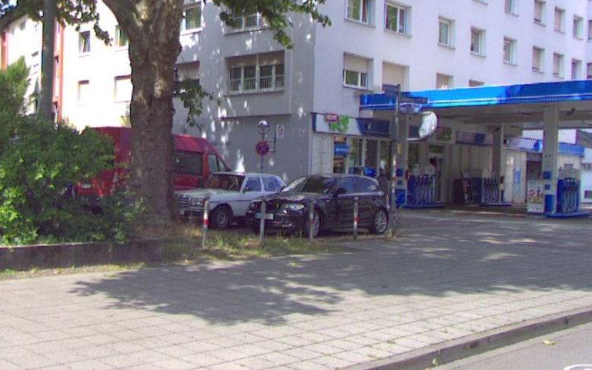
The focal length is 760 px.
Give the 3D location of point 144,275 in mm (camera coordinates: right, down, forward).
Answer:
(-1937, 1132, 9683)

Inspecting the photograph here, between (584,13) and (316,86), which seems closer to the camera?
(316,86)

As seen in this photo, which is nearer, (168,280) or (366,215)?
(168,280)

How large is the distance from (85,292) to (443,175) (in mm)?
35335

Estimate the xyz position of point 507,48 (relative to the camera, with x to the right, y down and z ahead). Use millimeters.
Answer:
(11544, -7445, 47021)

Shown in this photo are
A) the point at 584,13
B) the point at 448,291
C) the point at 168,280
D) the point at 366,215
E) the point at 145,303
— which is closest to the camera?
the point at 145,303

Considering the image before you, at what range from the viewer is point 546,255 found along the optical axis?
636 inches

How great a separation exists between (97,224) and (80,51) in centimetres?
3585

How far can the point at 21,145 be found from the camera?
435 inches

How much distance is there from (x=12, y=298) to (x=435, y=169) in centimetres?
3299

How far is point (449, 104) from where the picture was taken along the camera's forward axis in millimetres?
34389

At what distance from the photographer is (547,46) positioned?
51935 mm

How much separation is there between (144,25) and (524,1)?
125 feet

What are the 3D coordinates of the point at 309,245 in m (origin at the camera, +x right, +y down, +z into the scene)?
(0.22, 1.09, 14.67)

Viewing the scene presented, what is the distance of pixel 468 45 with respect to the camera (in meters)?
43.3

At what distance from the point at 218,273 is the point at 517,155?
135 feet

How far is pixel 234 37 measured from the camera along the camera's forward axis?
115 feet

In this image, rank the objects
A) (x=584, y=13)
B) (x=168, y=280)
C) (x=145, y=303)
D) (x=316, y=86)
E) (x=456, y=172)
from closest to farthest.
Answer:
(x=145, y=303) → (x=168, y=280) → (x=316, y=86) → (x=456, y=172) → (x=584, y=13)

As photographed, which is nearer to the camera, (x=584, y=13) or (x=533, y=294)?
(x=533, y=294)

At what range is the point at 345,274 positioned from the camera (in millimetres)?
11251

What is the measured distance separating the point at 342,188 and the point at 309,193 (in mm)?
819

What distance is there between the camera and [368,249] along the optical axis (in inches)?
583

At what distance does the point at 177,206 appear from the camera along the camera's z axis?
50.5 ft
